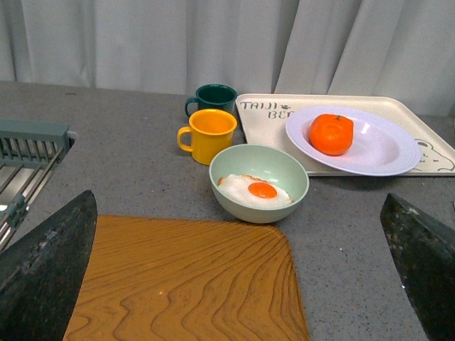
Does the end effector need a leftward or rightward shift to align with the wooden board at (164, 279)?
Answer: left
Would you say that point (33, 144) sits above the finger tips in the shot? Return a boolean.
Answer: true
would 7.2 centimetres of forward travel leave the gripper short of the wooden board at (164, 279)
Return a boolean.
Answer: true
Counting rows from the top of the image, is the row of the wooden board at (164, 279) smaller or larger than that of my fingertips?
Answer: larger
